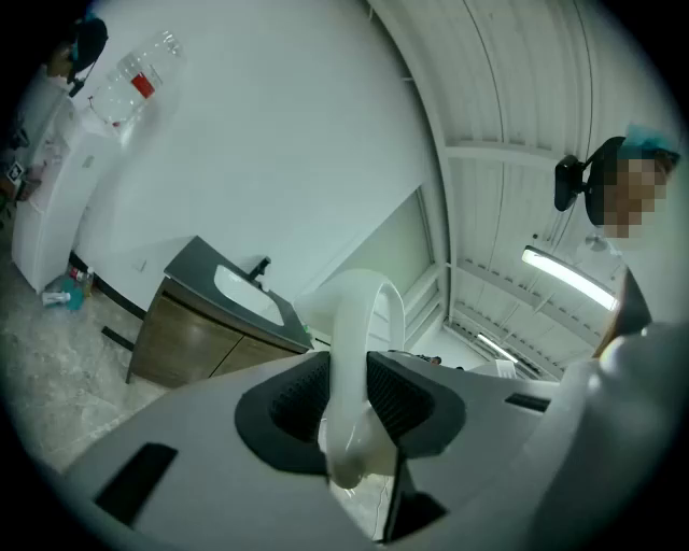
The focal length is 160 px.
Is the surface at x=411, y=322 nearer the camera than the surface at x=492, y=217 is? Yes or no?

no

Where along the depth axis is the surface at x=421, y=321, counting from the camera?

3.25 m

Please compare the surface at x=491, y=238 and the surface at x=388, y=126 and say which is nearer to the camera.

the surface at x=388, y=126

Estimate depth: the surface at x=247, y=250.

0.87 m

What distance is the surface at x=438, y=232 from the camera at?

2.03 m

